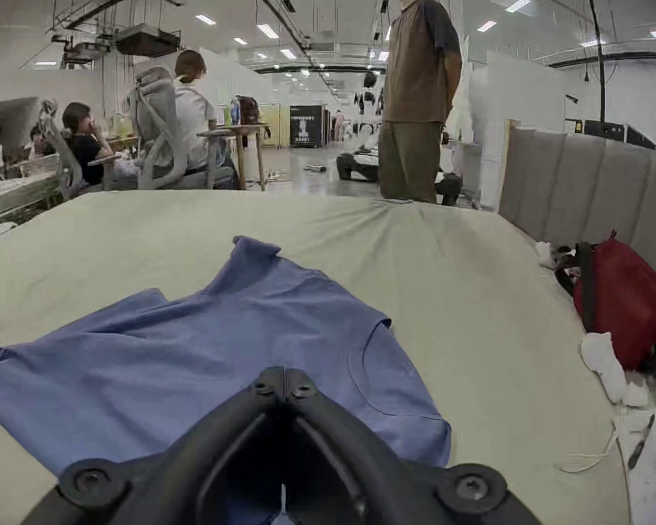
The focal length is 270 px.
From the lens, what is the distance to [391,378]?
28.6 cm

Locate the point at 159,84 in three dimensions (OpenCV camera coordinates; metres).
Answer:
(-0.767, -0.842, 0.938)

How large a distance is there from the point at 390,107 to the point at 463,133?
2411mm

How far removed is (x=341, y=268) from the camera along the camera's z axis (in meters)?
0.521

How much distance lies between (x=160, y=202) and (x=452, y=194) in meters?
2.700

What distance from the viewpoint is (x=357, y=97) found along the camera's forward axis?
10.800 ft

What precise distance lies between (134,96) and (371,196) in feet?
8.290

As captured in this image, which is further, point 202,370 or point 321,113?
point 321,113

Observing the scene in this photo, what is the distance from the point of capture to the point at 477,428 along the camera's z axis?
236mm

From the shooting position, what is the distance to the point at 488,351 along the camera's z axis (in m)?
0.337

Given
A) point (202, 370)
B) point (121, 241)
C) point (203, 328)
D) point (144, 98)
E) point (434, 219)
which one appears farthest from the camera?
point (144, 98)

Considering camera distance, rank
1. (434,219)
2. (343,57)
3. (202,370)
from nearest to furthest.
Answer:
1. (202,370)
2. (434,219)
3. (343,57)

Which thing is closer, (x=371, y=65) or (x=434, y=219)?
(x=434, y=219)

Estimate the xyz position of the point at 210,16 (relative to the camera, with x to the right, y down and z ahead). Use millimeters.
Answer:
(-2733, -6241, 4596)

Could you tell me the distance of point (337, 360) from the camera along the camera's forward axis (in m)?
0.306

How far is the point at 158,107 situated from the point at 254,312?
4.114ft

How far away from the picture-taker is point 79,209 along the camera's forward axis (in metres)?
0.804

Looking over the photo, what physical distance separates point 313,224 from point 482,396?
568 millimetres

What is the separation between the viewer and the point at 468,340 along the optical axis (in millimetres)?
359

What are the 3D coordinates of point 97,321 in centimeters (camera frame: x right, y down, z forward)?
(-31.5, 8.9, 28.6)

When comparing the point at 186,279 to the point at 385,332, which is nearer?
the point at 385,332

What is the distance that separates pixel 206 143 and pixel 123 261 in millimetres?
1153

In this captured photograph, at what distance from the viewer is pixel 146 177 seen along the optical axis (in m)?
1.225
